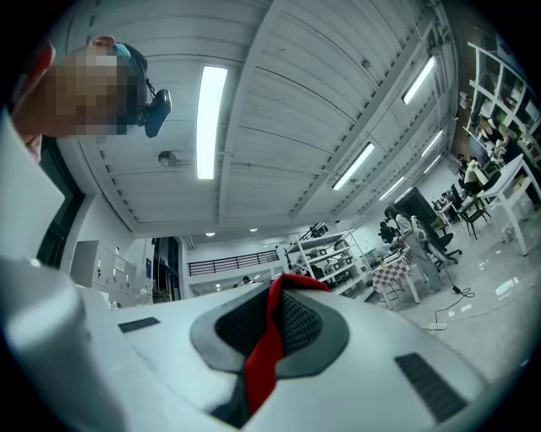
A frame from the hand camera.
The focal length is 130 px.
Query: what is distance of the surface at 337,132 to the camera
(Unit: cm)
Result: About 180.5 cm.
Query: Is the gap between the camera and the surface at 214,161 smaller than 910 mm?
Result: No
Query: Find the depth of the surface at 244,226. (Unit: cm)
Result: Roughly 290.5 cm from the viewpoint.
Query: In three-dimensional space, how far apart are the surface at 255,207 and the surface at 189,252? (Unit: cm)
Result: Straight line: 569.3 cm.
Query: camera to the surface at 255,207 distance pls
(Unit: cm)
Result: Close to 284.4 cm.
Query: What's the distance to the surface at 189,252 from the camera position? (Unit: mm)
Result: Roughly 6117 mm.
